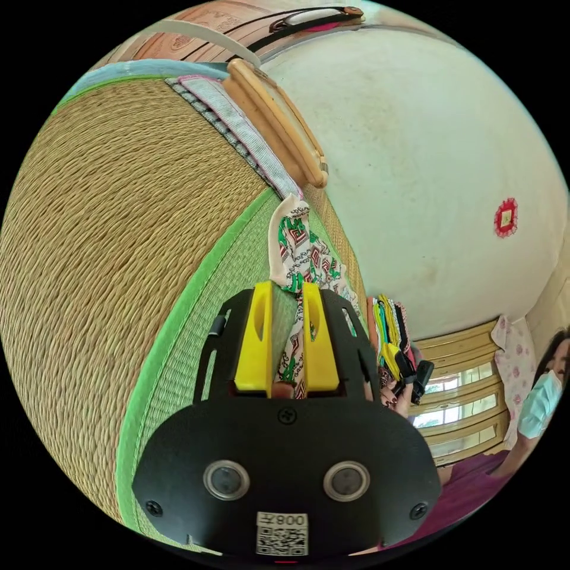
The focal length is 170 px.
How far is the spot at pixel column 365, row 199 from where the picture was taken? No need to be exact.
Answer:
~30 in
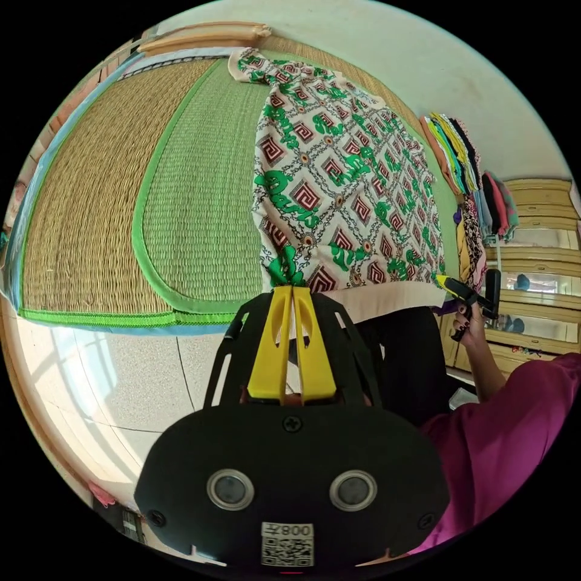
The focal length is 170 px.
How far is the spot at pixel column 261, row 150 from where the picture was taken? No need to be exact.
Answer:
~8 in
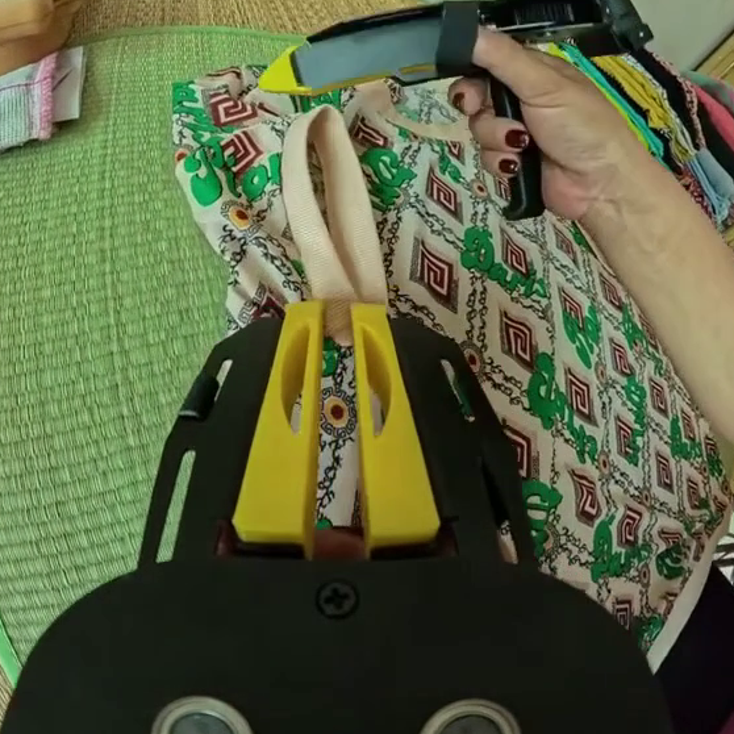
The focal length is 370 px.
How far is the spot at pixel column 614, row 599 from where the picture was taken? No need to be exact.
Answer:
~11 in
